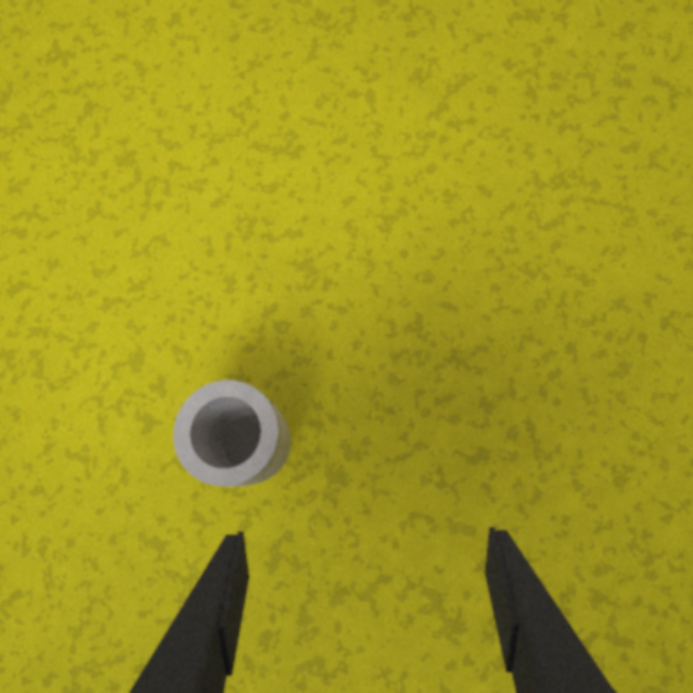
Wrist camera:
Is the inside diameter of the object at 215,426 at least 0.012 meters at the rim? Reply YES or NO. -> YES
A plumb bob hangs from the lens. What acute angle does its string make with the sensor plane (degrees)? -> approximately 77°
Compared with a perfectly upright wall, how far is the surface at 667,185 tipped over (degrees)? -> approximately 90°
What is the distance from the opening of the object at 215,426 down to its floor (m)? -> approximately 0.035 meters
